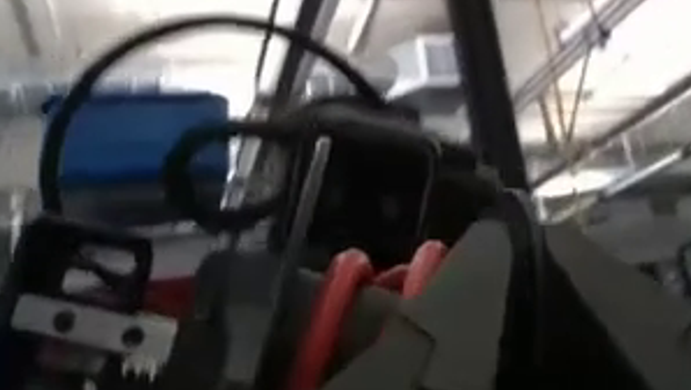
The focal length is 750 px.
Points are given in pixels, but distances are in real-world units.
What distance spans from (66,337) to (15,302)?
0.017 m

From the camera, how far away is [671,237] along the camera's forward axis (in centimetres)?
491.2

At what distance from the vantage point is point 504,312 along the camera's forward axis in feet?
0.254

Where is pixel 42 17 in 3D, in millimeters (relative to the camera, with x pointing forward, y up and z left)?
(3817, 866, 1439)

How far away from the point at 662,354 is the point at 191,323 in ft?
0.528

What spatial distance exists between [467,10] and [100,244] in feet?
1.657

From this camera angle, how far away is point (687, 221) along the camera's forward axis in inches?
193.45

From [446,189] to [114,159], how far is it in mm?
1724

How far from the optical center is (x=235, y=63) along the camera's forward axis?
3851mm

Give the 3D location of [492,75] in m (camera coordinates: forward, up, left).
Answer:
(0.654, 0.106, -0.132)

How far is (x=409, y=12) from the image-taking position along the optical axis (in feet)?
12.684

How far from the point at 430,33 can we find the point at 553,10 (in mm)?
676

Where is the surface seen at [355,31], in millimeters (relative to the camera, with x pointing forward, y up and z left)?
(3977, 871, -64)

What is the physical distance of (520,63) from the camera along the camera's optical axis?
430.2cm

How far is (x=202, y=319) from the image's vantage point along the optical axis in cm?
20.9

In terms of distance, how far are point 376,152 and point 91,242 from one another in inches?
3.52

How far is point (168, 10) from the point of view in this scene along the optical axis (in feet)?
12.348

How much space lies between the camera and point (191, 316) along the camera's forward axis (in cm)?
21.1
